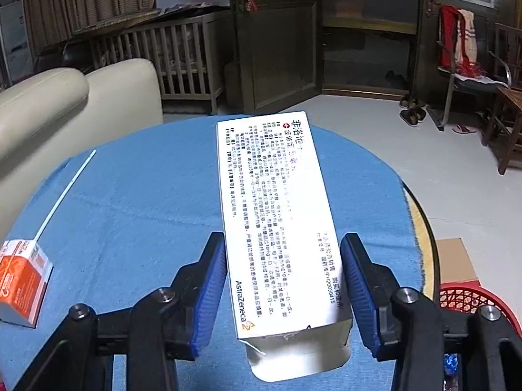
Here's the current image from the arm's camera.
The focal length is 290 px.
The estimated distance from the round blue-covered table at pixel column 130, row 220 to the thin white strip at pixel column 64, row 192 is 23.9 centimeters.
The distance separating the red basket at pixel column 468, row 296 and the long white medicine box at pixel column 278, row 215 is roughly 45.7 centimeters.
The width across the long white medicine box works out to 4.3 centimeters.
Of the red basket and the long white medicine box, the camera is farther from the red basket.
